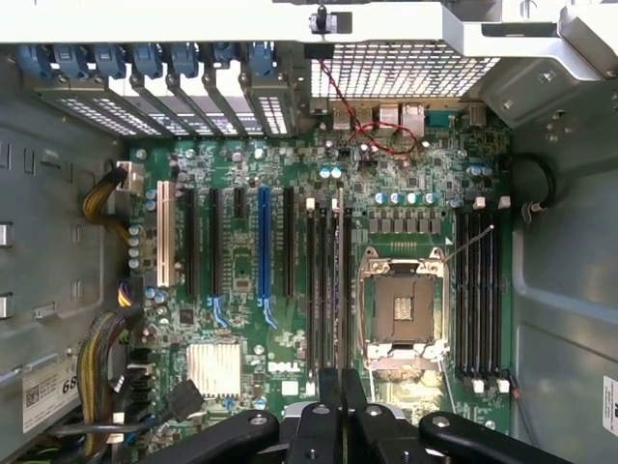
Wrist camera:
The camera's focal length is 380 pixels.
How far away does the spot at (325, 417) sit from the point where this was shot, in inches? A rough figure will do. about 4 in
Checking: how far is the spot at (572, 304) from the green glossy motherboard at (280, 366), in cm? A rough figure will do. about 22 cm
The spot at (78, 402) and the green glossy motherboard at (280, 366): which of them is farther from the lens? the green glossy motherboard at (280, 366)
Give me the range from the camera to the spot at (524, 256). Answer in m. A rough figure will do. about 0.31 m
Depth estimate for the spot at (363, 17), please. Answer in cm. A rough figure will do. about 17 cm
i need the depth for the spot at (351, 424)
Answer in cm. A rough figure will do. about 10 cm
